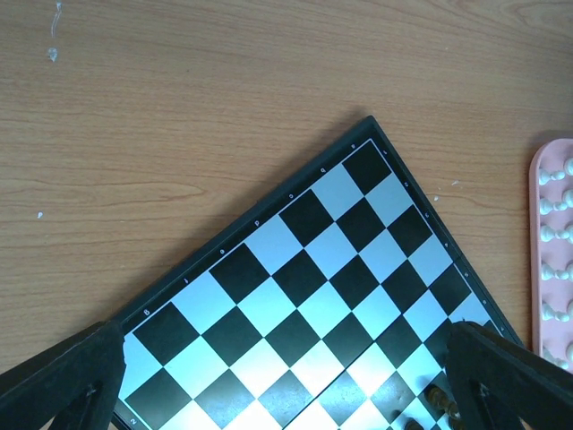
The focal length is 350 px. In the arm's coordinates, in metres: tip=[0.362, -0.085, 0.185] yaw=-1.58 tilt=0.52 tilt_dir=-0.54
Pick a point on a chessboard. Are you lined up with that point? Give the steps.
Chessboard: pixel (309, 318)
Going straight down, the gripper lands at: (224, 269)
Offset right in the image ~ 0.062 m
Offset up in the image ~ -0.039 m
Image right, in the arm's axes = (cos(yaw), sin(yaw)) = (cos(-1.58), sin(-1.58)) = (-0.009, -1.000)
Image up, in the arm's axes = (-sin(yaw), cos(yaw)) = (1.000, -0.009)
Move = offset right * image right + offset up * image up = 0.062 * (-0.009, -1.000) + (-0.039) * (1.000, -0.009) = (-0.040, -0.062) m
Goal = tip + move = (0.362, -0.085) + (-0.040, -0.062) = (0.322, -0.147) m
Length of the move = sqrt((-0.040)**2 + (-0.062)**2) = 0.074 m
Lined up (within 0.02 m)? 0.074 >= 0.02, so no
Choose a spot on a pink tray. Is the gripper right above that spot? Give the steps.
Pink tray: pixel (553, 335)
Going straight down, the gripper lands at: (224, 269)
Offset right in the image ~ 0.322 m
Offset up in the image ~ -0.080 m
Image right, in the arm's axes = (cos(yaw), sin(yaw)) = (cos(-1.58), sin(-1.58)) = (-0.009, -1.000)
Image up, in the arm's axes = (-sin(yaw), cos(yaw)) = (1.000, -0.009)
Move = offset right * image right + offset up * image up = 0.322 * (-0.009, -1.000) + (-0.080) * (1.000, -0.009) = (-0.083, -0.321) m
Goal = tip + move = (0.362, -0.085) + (-0.083, -0.321) = (0.279, -0.406) m
Length of the move = sqrt((-0.083)**2 + (-0.321)**2) = 0.332 m
Lined up (within 0.02 m)? 0.332 >= 0.02, so no
